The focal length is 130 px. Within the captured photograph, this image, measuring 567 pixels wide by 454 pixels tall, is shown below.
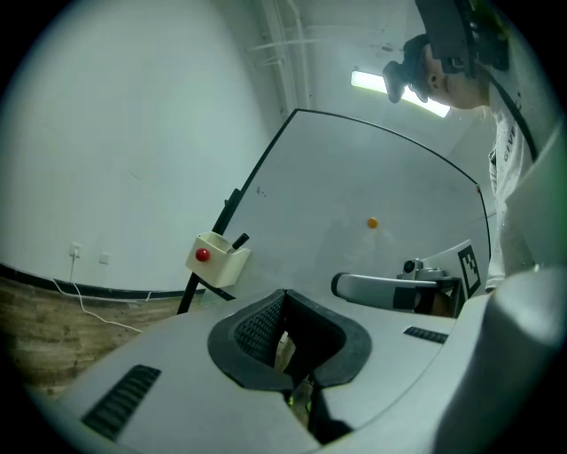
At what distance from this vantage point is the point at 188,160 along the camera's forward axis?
1.096 meters

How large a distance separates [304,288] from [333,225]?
205 millimetres

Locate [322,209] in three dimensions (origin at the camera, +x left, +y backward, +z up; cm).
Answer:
(-12.7, -41.3, 5.3)

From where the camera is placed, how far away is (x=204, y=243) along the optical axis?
0.305m

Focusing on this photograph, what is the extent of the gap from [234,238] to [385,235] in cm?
48.7

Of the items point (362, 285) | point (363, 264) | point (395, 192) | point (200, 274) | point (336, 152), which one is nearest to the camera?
point (362, 285)

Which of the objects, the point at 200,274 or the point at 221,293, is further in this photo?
the point at 221,293

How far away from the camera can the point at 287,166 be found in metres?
0.478

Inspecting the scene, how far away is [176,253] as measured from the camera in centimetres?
130.3

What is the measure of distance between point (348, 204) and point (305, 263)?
238 mm

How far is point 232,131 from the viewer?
1.433 metres

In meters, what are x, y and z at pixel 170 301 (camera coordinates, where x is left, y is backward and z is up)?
(1.469, -1.309, -0.981)

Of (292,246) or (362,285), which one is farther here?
(292,246)

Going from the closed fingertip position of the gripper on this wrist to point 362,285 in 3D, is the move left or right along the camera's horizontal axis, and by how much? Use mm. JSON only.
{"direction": "right", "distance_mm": 67}

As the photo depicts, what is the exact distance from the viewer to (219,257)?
0.953 ft

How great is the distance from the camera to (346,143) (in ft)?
1.609

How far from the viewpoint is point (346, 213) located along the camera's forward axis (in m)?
0.401

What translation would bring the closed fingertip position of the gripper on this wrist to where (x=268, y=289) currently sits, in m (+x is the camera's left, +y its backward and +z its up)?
(0.047, -0.245, -0.125)

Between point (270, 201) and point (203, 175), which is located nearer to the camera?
point (270, 201)

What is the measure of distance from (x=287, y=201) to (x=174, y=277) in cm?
179.3

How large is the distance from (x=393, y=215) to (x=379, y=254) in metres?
0.150

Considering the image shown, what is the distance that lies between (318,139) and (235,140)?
1494mm

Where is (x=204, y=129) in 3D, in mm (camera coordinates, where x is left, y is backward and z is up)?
(819, -1098, 1006)

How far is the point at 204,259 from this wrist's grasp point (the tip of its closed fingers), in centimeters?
25.7

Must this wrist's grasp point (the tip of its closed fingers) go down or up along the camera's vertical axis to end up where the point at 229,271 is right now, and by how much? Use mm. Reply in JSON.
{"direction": "down", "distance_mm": 59}

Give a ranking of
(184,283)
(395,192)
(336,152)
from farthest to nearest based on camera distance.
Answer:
(184,283), (336,152), (395,192)

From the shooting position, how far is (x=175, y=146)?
0.923 m
